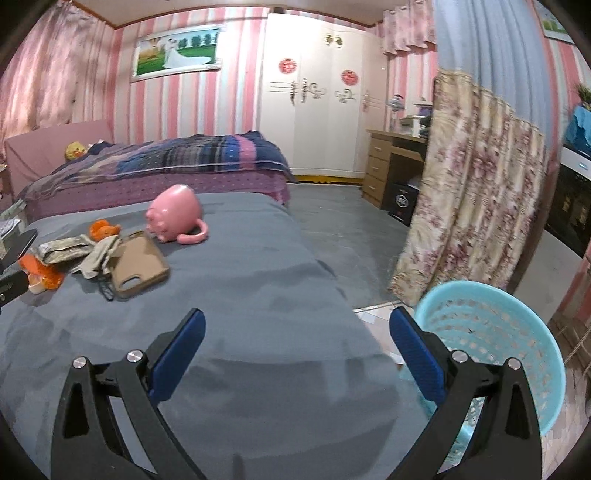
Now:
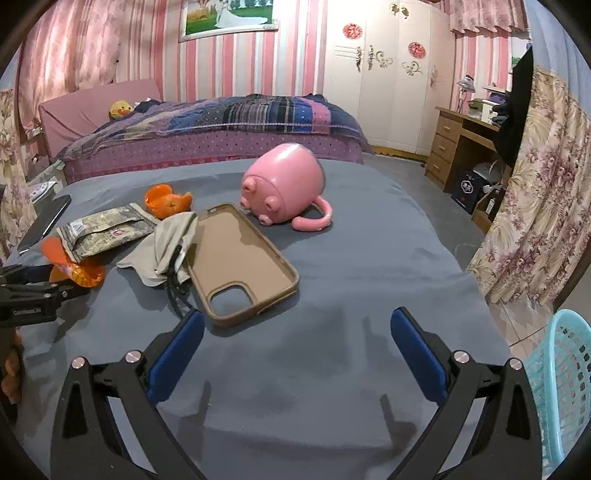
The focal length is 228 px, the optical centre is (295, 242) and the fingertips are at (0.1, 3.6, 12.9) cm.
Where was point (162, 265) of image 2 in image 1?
[94, 265]
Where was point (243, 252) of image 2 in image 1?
[144, 258]
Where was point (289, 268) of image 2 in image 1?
[165, 264]
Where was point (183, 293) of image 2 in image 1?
[106, 282]
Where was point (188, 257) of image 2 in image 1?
[113, 263]
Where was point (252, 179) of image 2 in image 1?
[150, 211]
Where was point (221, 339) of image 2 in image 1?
[122, 303]
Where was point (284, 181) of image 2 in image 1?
[170, 211]
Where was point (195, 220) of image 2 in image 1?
[118, 240]
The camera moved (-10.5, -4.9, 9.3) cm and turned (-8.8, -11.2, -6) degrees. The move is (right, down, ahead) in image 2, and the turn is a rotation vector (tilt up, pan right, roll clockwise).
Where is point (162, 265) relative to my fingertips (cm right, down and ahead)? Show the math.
In image 1: (94, 265)
Lens distortion: large, but it has little effect on this depth
With the camera's turn undone = (94, 265) rotated by (8.8, 11.2, 6) degrees = (162, 213)
Shift in y = 213 - 265 = -52 px
Pixels from centre = 213 - 242 = -29 px
Depth = (focal length * move down - pixels from centre * move ahead) / shift = (228 * (-4.9) - (-29) * 9.3) / (-52) = (-1117.2 - (-269.7)) / (-52) = -847.5 / (-52) = 16.3 cm
Right of the camera: about -11.0 cm
Down from the camera: about 1.9 cm
From the fingertips = (right, down, depth) - fingertips = (-11.0, 1.9, 16.3) - (0.1, 3.6, 12.9) = (-11.1, -1.7, 3.4) cm
Between the fingers? no
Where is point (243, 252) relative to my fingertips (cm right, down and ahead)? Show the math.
In image 1: (144, 258)
Lens distortion: too large to triangulate
Estimated depth: about 20.2 cm
Right of the camera = (x - centre x) * depth / focal length = (243 - 295) * 20.2 / 228 = -4.6 cm
Down from the camera = (y - centre y) * depth / focal length = (252 - 242) * 20.2 / 228 = 0.9 cm
From the fingertips = (right, down, depth) - fingertips = (-4.6, 0.9, 20.2) - (0.1, 3.6, 12.9) = (-4.7, -2.7, 7.3) cm
Between the fingers? no
